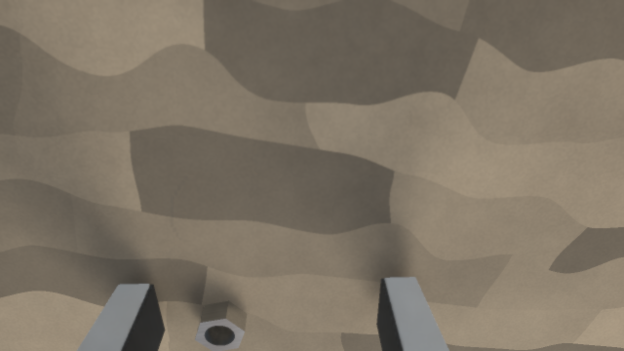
Question: Tell me how far into the scene the spot at column 433, row 136 sits, measured from the camera.
Answer: 9.8 cm

Question: Depth of the spot at column 36, row 333 from the viewer?
Answer: 12.5 cm

Question: Let me know whether the spot at column 121, row 59 is farther from the camera than 19 cm. (yes/no)
Answer: No

Question: I want to know how far the nut at column 221, row 333 is from the camera.
Answer: 12.4 cm

Question: The spot at column 265, row 19 further away than the spot at column 600, row 334? (yes/no)
Answer: No

